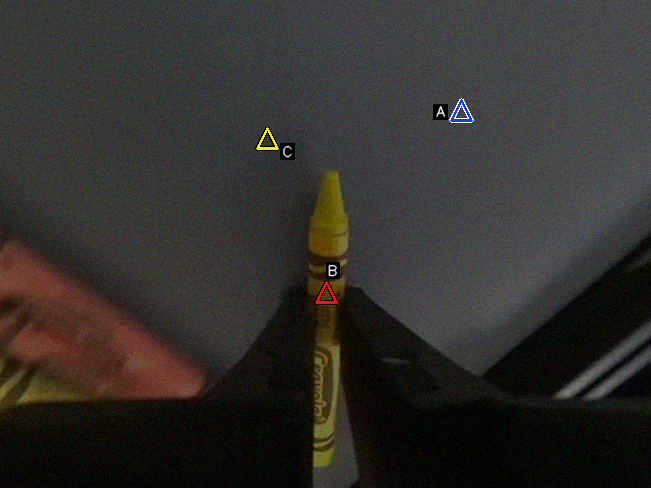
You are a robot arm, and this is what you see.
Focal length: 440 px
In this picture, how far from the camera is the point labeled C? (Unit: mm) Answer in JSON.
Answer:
{"result_mm": 75}
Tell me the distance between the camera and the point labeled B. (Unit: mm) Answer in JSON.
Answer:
{"result_mm": 94}
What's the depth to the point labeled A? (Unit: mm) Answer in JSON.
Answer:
{"result_mm": 87}
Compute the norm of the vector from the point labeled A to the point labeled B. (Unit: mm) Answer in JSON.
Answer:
{"result_mm": 45}
